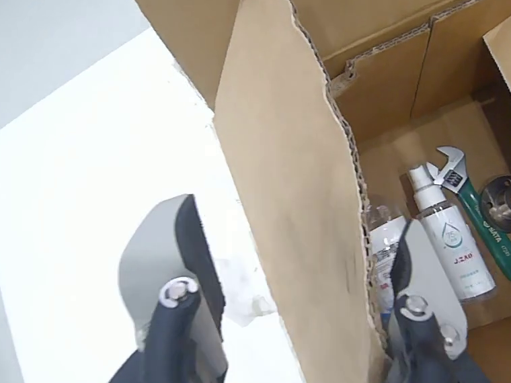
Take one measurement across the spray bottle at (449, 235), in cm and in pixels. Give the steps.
Physical size: about 13.4 cm
Opposite edges: (416, 167), (480, 297)
Apparent size = sqrt((480 - 416)^2 + (297 - 167)^2) = 145 px
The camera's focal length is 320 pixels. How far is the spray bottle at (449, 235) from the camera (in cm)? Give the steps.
Depth = focal length * physical size / apparent size = 320 * 13.4 / 145 = 29.6 cm
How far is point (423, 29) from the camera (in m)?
0.196
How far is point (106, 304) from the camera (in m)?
0.414
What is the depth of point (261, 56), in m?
0.155
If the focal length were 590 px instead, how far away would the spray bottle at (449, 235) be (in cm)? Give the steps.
Depth = focal length * physical size / apparent size = 590 * 13.4 / 145 = 54.5 cm
